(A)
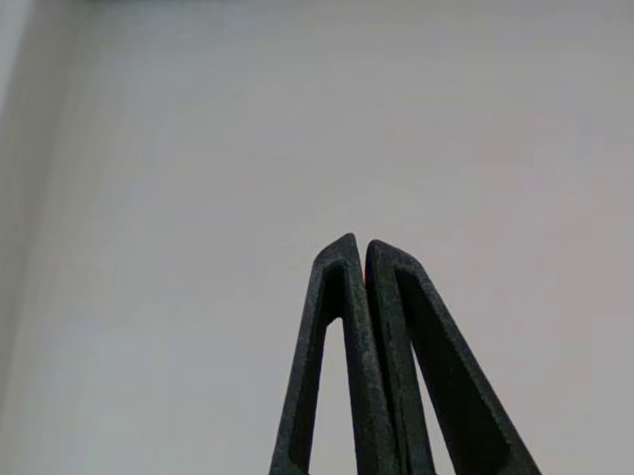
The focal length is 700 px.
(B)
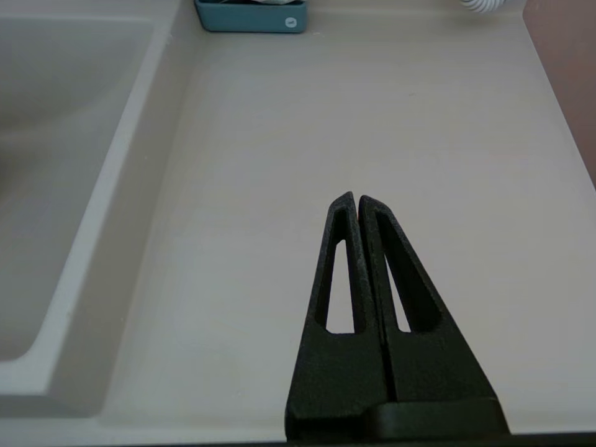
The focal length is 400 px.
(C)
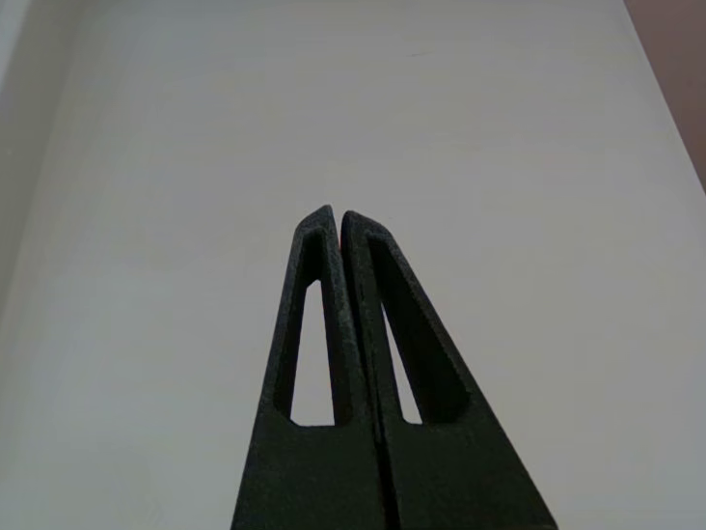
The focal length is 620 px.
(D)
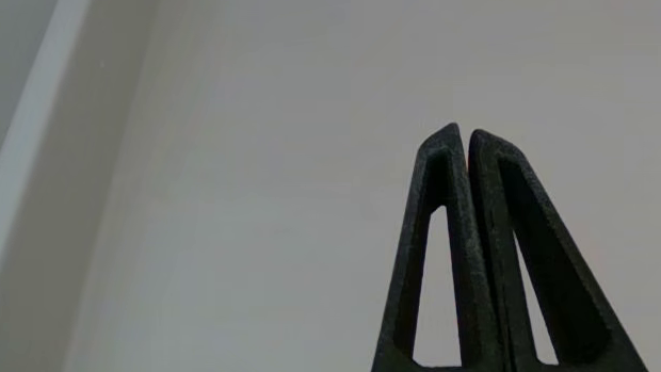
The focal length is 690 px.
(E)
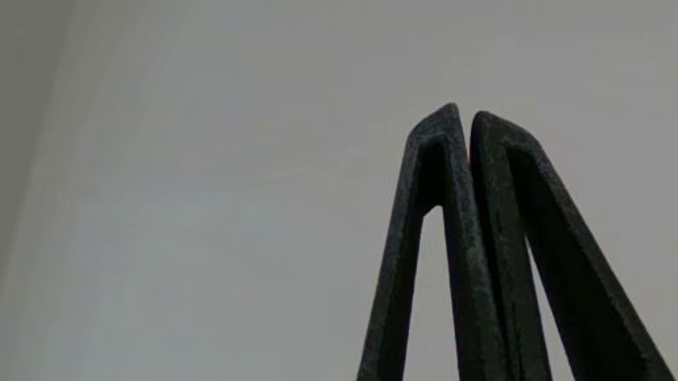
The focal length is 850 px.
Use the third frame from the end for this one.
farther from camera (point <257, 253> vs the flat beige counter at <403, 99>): the flat beige counter at <403, 99>
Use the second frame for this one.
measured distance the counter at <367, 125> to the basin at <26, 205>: 34cm
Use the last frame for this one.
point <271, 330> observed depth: 30cm
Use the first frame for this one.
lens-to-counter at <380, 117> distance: 43cm
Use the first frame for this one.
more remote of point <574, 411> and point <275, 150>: point <275, 150>
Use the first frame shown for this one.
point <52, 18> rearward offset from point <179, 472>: 12cm
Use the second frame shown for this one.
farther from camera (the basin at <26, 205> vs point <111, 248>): the basin at <26, 205>
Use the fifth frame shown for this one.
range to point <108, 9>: 38cm
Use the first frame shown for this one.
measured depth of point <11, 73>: 35cm
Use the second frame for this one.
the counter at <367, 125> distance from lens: 39cm
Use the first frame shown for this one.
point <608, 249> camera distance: 37cm
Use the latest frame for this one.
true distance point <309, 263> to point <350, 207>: 3cm
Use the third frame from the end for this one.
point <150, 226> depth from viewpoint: 33cm
